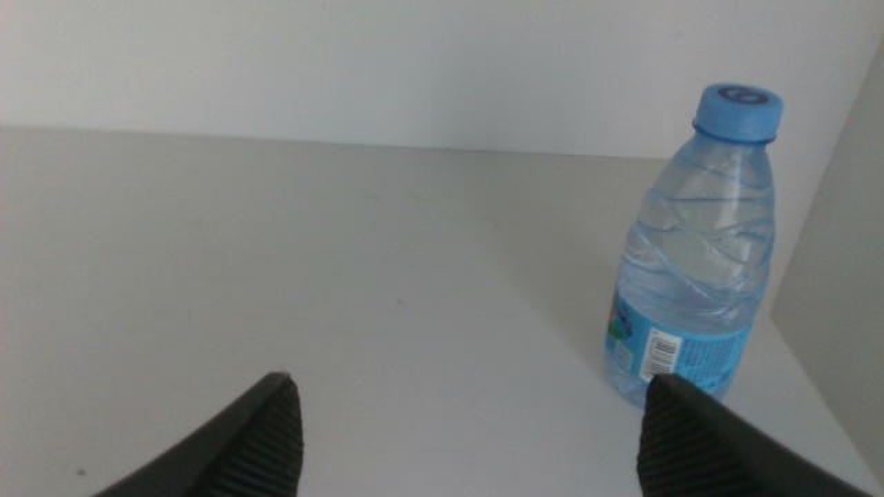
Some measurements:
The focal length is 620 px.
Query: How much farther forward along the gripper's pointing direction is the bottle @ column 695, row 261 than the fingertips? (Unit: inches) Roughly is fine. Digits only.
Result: 6
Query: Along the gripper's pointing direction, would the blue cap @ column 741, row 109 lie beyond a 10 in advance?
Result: No.
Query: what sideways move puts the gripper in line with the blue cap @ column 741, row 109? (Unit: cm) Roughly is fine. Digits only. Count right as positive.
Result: 11
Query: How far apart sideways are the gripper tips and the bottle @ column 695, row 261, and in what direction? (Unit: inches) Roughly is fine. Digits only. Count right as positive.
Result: 4
